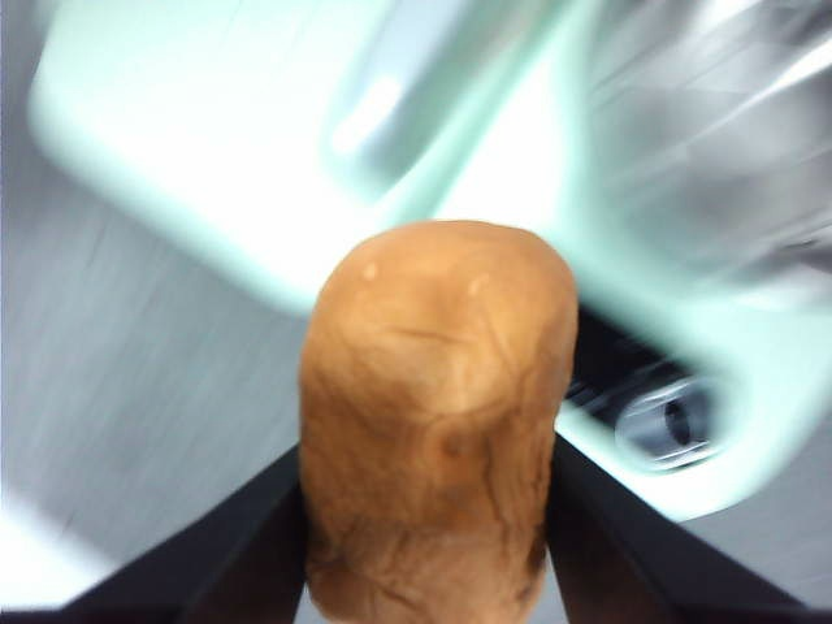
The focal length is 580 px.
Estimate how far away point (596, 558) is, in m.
0.09
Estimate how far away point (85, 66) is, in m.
0.23
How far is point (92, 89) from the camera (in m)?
0.23
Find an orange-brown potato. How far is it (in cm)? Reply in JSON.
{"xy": [440, 345], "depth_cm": 8.6}
